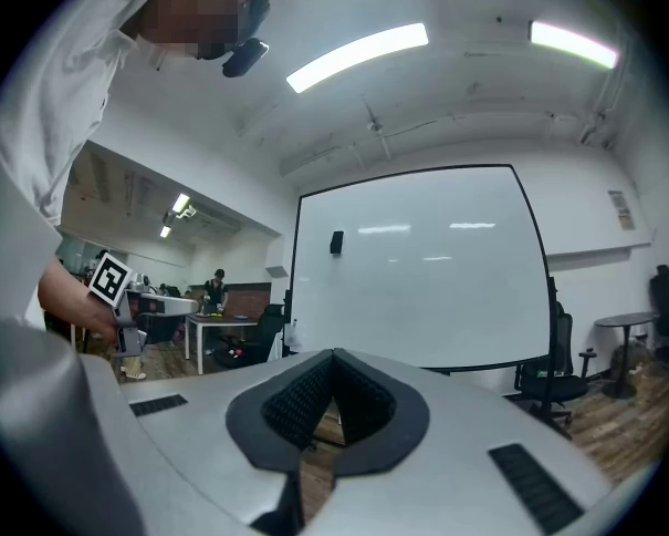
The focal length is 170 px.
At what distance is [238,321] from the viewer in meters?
2.430

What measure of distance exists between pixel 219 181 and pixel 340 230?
195.9 centimetres

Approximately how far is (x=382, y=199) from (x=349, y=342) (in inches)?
25.74

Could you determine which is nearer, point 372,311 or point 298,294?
point 372,311

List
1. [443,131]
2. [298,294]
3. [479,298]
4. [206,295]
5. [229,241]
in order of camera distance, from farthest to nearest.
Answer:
1. [229,241]
2. [206,295]
3. [443,131]
4. [298,294]
5. [479,298]

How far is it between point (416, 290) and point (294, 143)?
268.4 cm

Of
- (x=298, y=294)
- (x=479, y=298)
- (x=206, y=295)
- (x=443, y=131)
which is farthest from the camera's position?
(x=206, y=295)

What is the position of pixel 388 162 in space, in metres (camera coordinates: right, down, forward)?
(0.791, -1.537, 2.128)

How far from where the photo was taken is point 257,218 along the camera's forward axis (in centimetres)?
219.8

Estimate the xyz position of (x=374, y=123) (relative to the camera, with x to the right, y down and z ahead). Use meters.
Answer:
(0.437, -1.574, 1.455)

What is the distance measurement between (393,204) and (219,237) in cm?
525.4

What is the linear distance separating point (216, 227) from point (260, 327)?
395.3cm

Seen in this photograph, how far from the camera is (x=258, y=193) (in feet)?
7.267

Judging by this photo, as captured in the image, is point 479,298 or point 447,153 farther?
point 447,153

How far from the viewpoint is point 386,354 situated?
0.584 metres

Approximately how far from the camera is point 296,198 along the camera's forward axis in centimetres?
290.3

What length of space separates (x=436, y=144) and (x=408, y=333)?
2557mm

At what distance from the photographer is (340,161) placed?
7.557 ft

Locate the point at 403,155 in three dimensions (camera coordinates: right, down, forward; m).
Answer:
(0.988, -1.613, 2.034)

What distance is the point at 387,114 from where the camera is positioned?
5.190 feet

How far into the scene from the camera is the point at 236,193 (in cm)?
192.4

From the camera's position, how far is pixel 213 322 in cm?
203.3

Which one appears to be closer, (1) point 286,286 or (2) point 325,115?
(2) point 325,115
